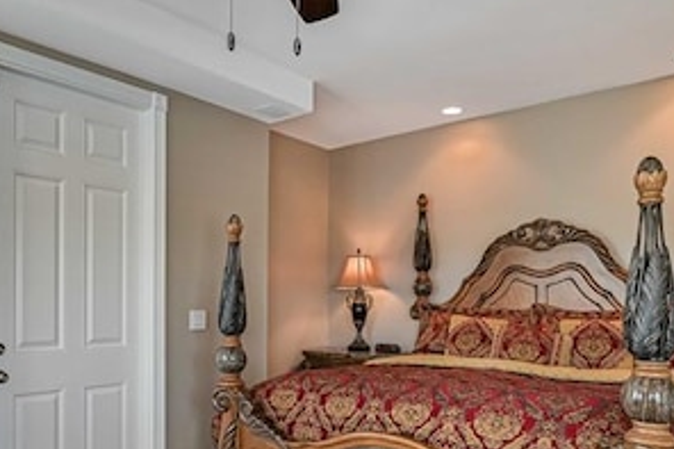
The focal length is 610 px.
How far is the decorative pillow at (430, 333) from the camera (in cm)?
430.7
